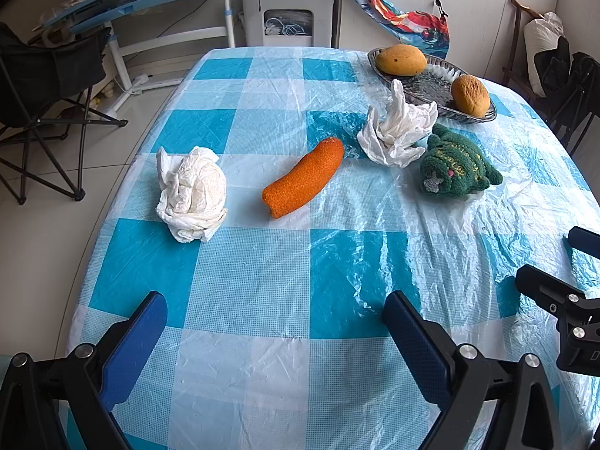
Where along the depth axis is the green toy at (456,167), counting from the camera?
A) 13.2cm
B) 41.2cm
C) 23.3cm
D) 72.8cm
A
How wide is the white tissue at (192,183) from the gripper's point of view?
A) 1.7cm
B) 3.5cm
B
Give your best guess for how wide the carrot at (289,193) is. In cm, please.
1.9cm
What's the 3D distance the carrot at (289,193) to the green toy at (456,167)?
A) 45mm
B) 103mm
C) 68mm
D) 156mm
B
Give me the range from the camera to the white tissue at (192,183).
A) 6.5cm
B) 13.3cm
B
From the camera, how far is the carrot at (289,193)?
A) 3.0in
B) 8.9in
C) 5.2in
C
